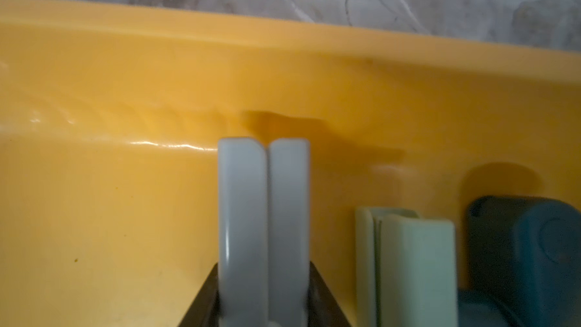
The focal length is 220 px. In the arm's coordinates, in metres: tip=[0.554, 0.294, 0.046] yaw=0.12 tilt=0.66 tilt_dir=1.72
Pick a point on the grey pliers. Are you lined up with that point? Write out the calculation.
Grey pliers: pixel (262, 209)
Going straight down, the gripper lands at: (266, 274)
Gap right in the image ~ -0.001 m
Gap up in the image ~ 0.027 m
Image right, in the arm's axes = (cos(yaw), sin(yaw)) = (cos(0.12), sin(0.12)) = (0.993, 0.120)
Image up, in the arm's axes = (-sin(yaw), cos(yaw)) = (-0.120, 0.993)
Move = gap right * image right + gap up * image up = -0.001 * (0.993, 0.120) + 0.027 * (-0.120, 0.993) = (-0.004, 0.027) m
Goal = tip + move = (0.554, 0.294) + (-0.004, 0.027) = (0.550, 0.321) m
Length of the move = sqrt((-0.004)**2 + 0.027**2) = 0.027 m
Lined up (within 0.02 m)? 0.027 >= 0.02, so no
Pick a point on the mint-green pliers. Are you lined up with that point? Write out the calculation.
Mint-green pliers: pixel (412, 277)
Going straight down, the gripper lands at: (266, 274)
Gap right in the image ~ 0.054 m
Gap up in the image ~ 0.005 m
Image right, in the arm's axes = (cos(yaw), sin(yaw)) = (cos(0.12), sin(0.12)) = (0.993, 0.120)
Image up, in the arm's axes = (-sin(yaw), cos(yaw)) = (-0.120, 0.993)
Move = gap right * image right + gap up * image up = 0.054 * (0.993, 0.120) + 0.005 * (-0.120, 0.993) = (0.053, 0.011) m
Goal = tip + move = (0.554, 0.294) + (0.053, 0.011) = (0.607, 0.305) m
Length of the move = sqrt(0.053**2 + 0.011**2) = 0.054 m
Lined up (within 0.02 m)? 0.054 >= 0.02, so no
